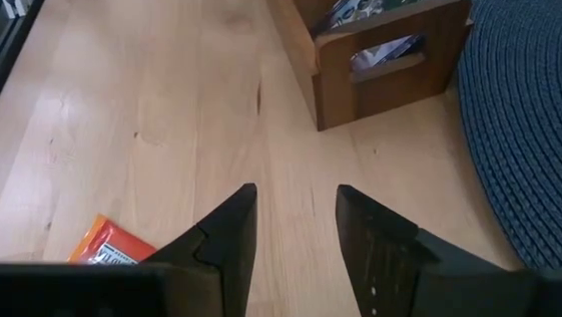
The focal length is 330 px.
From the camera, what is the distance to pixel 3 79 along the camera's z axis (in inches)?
11.27

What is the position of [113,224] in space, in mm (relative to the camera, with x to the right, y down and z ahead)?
(-98, 38, 186)

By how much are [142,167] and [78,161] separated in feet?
0.173

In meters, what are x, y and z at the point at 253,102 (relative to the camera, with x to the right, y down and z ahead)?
(-0.018, -0.037, 0.214)

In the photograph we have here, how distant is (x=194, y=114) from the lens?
0.217 meters

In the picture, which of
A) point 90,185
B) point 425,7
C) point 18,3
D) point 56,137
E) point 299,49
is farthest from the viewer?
point 18,3

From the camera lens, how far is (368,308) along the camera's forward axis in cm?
8.3

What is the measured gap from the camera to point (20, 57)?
11.59 inches

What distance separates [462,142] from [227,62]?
16.1cm

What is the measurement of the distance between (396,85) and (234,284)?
142 mm

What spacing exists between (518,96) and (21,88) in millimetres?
366

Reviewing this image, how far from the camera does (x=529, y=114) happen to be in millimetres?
173

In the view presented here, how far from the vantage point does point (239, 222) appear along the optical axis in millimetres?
76

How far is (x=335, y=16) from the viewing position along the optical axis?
20.9 centimetres

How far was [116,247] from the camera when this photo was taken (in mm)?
177

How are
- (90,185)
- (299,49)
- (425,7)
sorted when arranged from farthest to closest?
(90,185)
(299,49)
(425,7)

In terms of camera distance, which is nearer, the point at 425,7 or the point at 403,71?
the point at 425,7

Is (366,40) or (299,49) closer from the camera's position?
(366,40)

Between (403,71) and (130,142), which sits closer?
(403,71)

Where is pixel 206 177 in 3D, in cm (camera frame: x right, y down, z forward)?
(-4.4, 1.1, 19.2)

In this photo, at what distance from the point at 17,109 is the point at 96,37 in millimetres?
91

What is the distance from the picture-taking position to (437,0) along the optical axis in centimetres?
14.2

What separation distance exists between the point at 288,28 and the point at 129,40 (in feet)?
0.549
